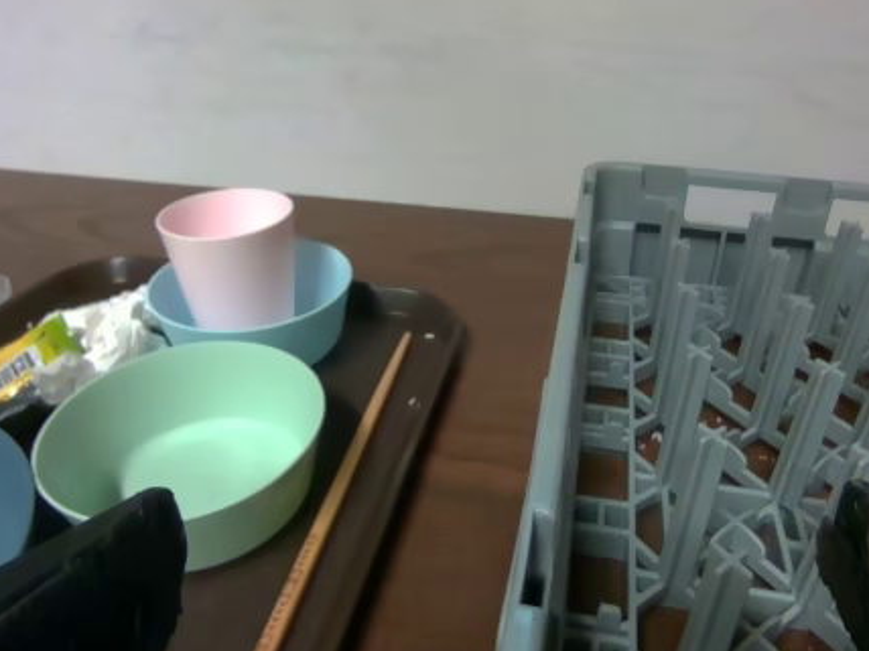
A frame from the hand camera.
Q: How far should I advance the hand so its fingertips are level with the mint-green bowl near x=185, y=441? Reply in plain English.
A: The gripper's remaining advance to be level with the mint-green bowl near x=185, y=441 is 0.201 m.
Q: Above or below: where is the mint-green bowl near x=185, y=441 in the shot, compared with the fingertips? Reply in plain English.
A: In the shot, the mint-green bowl near x=185, y=441 is above the fingertips.
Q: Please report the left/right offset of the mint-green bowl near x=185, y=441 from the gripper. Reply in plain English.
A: Lining my fingers up with the mint-green bowl near x=185, y=441 takes a sideways move of 0.157 m left.
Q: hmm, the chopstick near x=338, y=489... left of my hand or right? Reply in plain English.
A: The lateral correction needed for the chopstick near x=338, y=489 is to the left.
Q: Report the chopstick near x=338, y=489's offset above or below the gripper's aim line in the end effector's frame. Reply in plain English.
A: The up/down offset of the chopstick near x=338, y=489 from the tool axis, in the gripper frame, is 0.138 m down.
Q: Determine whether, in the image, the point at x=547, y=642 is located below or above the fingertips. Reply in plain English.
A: In the image, the point at x=547, y=642 is below the fingertips.
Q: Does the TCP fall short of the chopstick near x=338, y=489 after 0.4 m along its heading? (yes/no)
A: no
